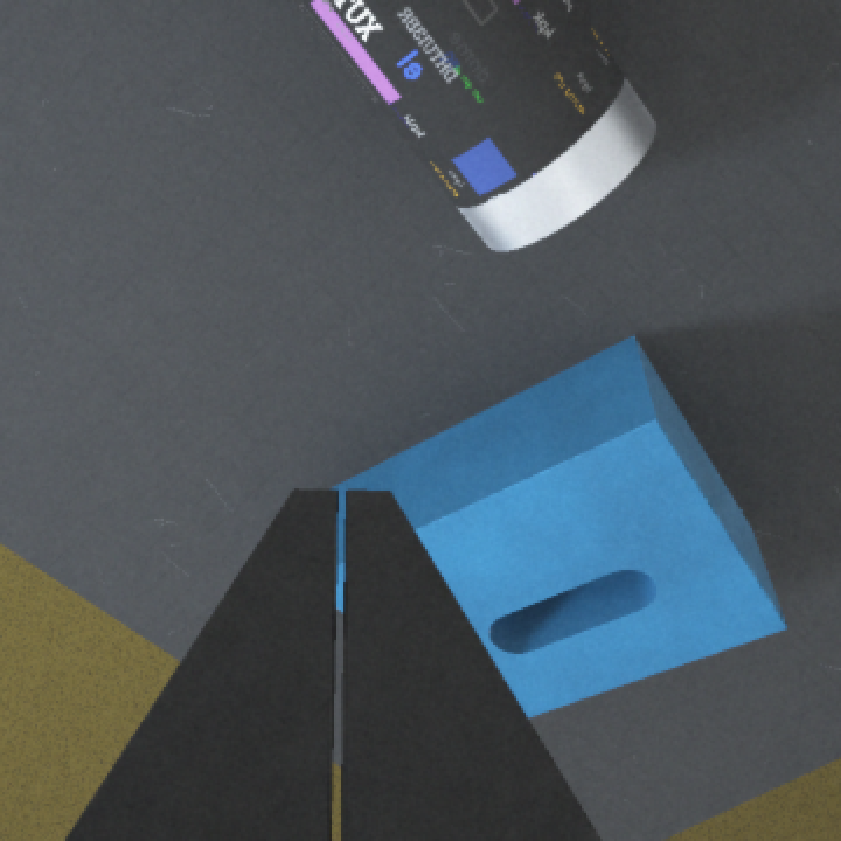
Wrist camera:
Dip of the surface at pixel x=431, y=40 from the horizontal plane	5 deg
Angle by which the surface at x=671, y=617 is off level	0 deg
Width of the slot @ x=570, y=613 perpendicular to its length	2cm
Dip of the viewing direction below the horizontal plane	57 deg
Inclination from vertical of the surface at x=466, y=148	65 deg
